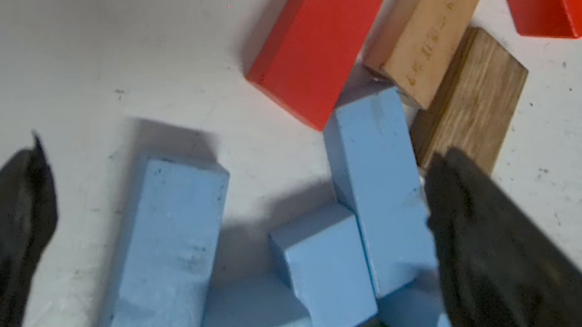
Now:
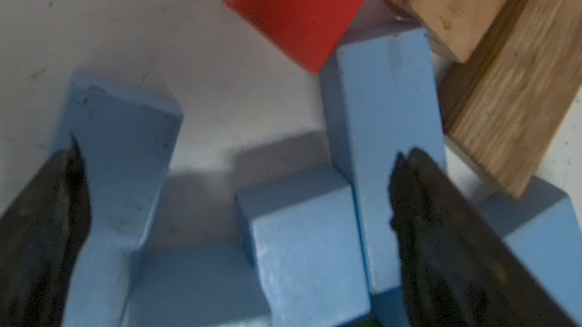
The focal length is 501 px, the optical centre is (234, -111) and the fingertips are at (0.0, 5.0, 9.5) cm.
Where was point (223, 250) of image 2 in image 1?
[264, 279]
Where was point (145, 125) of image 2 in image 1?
[201, 184]
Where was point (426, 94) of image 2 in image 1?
[402, 137]
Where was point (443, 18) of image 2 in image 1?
[409, 77]
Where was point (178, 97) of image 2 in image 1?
[221, 160]
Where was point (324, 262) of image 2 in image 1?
[341, 277]
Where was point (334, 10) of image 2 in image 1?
[330, 79]
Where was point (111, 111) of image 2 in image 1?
[175, 176]
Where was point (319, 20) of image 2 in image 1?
[320, 88]
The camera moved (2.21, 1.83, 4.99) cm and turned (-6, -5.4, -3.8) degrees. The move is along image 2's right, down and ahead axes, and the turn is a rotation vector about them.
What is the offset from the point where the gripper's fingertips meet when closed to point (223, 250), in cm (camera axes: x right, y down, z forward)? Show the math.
In image 1: (264, 279)
Lens distortion: small
Without the rotation = (264, 279) rotated by (6, 5.4, 3.8) degrees = (285, 206)
Parallax in x = 285 - 223 = 62 px
Pixels from centre = 285 - 234 = 51 px
Depth = (focal length * move right - pixels from centre * move ahead) / parallax = (501 * 2.21 - 51 * 4.99) / 62 = (1107.21 - 254.49) / 62 = 852.72 / 62 = 13.8 cm
Right of the camera ~ -0.3 cm
Down from the camera ~ 9.4 cm
From the fingertips = (right, down, depth) - fingertips = (-0.3, 9.4, 13.8) - (0.0, 5.0, 9.5) = (-0.3, 4.4, 4.3) cm
If I closed now, would that point be between the fingertips? no
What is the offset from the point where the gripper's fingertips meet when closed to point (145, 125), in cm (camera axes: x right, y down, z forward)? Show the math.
In image 1: (201, 184)
Lens distortion: small
Without the rotation = (201, 184) rotated by (6, 5.4, 3.8) degrees = (232, 115)
Parallax in x = 232 - 145 = 87 px
Pixels from centre = 232 - 234 = -2 px
Depth = (focal length * move right - pixels from centre * move ahead) / parallax = (501 * 2.21 - (-2) * 4.99) / 87 = (1107.21 - (-9.98)) / 87 = 1117.19 / 87 = 12.8 cm
Right of the camera ~ -2.3 cm
Down from the camera ~ 5.7 cm
From the fingertips = (right, down, depth) - fingertips = (-2.3, 5.7, 12.8) - (0.0, 5.0, 9.5) = (-2.3, 0.7, 3.3) cm
If I closed now, would that point be between the fingertips? no
